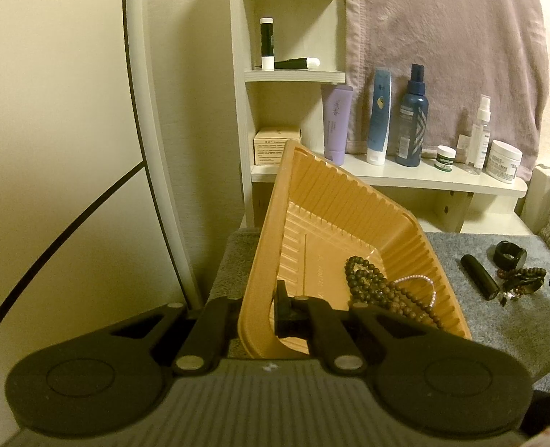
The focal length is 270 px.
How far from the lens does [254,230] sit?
38.9 cm

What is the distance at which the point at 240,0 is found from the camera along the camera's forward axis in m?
0.236

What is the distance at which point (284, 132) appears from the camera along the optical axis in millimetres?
371

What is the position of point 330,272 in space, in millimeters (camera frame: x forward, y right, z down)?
(263, 56, 49)

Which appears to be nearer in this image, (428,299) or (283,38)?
(428,299)

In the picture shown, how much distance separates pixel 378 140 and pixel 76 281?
0.435 meters

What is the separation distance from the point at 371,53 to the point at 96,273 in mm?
481

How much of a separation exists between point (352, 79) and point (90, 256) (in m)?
0.428

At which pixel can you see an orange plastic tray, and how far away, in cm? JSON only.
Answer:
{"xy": [349, 207], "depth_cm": 34.0}

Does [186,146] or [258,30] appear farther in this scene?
[186,146]

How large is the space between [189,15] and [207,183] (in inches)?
11.97

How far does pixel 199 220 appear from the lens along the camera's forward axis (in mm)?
526

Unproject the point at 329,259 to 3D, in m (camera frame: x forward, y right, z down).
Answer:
(0.282, 0.059, 0.038)

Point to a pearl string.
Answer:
(422, 282)

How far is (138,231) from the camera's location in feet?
1.285

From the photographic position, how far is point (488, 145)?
34.5 centimetres

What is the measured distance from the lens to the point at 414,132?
0.332 metres

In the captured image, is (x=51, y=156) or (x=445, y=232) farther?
(x=445, y=232)

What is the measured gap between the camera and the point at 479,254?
0.320 m
